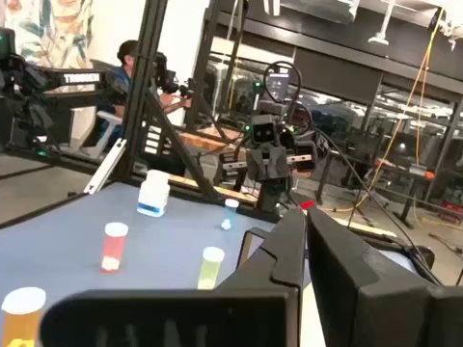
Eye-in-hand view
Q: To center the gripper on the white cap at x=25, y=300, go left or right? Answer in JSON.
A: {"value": "left"}
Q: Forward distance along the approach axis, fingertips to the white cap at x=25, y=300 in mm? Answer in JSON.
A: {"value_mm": 102}
